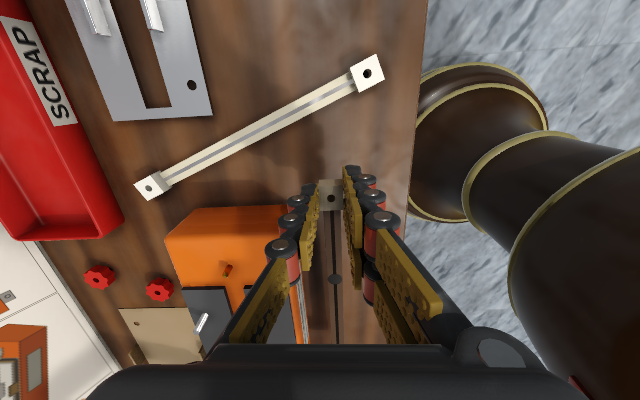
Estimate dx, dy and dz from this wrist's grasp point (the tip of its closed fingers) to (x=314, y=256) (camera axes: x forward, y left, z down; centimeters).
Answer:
(9.3, 1.4, 5.8)

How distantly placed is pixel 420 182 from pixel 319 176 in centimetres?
59.8

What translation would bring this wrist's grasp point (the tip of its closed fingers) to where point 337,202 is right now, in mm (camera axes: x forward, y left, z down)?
(12, -5, -1)

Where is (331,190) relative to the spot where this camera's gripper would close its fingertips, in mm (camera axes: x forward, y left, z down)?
(8, -1, -10)

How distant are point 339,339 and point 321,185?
0.181m

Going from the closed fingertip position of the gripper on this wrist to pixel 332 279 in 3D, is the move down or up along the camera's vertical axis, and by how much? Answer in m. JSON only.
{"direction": "down", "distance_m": 0.071}

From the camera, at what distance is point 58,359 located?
0.957 ft

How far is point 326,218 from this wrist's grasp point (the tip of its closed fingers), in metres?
0.032

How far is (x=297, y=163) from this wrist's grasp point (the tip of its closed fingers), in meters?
0.068

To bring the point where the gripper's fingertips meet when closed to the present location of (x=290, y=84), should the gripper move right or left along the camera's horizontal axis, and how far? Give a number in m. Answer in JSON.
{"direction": "left", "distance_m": 0.031}

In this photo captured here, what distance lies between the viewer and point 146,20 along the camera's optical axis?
162mm

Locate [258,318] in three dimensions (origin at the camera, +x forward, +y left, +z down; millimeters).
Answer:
(80, 20, 39)

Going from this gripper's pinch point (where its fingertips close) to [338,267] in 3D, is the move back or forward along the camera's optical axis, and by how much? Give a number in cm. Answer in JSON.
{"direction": "forward", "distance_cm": 5.0}

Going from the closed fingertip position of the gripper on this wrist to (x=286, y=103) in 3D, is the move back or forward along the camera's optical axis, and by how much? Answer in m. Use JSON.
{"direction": "forward", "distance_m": 0.029}

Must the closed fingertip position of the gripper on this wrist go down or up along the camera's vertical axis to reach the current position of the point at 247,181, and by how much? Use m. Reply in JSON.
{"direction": "up", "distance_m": 0.021}

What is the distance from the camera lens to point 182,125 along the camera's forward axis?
20.8cm

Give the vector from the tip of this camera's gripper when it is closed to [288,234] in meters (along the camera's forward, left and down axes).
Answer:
(-0.048, 0.024, 0.014)

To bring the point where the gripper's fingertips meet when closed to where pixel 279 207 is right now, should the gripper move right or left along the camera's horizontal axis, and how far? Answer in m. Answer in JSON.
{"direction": "left", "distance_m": 0.046}

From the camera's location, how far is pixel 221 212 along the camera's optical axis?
0.225 meters
